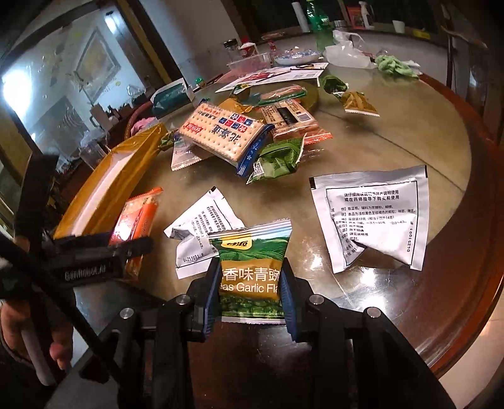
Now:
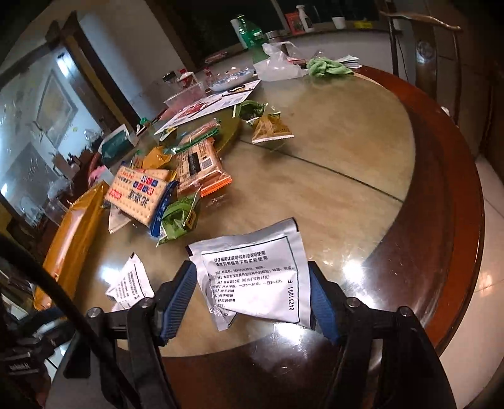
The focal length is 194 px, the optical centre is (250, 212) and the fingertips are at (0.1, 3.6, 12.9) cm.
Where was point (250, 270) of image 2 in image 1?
[378, 209]
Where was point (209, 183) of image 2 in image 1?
[310, 134]
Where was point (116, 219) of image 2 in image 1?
[183, 157]
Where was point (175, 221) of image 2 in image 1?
[277, 160]
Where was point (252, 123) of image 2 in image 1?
[340, 95]
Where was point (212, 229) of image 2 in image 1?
[301, 180]
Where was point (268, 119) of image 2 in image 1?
[357, 95]
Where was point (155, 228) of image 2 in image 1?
[242, 167]
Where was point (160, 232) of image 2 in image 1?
[256, 168]
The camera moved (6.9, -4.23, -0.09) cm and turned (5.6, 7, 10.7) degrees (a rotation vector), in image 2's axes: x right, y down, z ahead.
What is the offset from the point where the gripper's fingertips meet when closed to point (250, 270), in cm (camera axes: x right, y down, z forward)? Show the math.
In image 1: (378, 209)
Lens distortion: too large to triangulate
Estimated depth ≈ 11.7 cm
Right of the camera = (x − centre x) × depth ÷ focal length = (250 − 250) × 11.7 ÷ 194 = 0.0 cm
Down from the camera = (y − centre y) × depth ÷ focal length = (270 − 212) × 11.7 ÷ 194 = 3.5 cm
From the fingertips = (right, down, depth) − fingertips = (0.0, 3.5, 11.7) − (0.1, 3.6, 12.9) = (-0.1, -0.1, -1.2) cm
Between the fingers? yes
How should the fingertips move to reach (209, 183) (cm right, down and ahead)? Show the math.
In image 1: (310, 134)
Lens distortion: small
With the camera's turn undone = (310, 134) rotated by (-5.6, -7, -10.7) degrees = (271, 150)
Parallax in x = 271 − 209 = 62 px
Pixels from centre = 271 − 250 = 21 px
Depth = (focal length × move right − pixels from centre × move ahead) ÷ parallax = (194 × 6.9 − 21 × (-0.09)) ÷ 62 = (1338.6 − (-1.89)) ÷ 62 = 1340.49 ÷ 62 = 21.6 cm
Right of the camera ≈ -4.6 cm
Down from the camera ≈ -3.4 cm
From the fingertips = (right, down, depth) − fingertips = (-4.6, -3.4, 21.6) − (0.1, 3.6, 12.9) = (-4.7, -7.0, 8.7) cm
Between the fingers? no
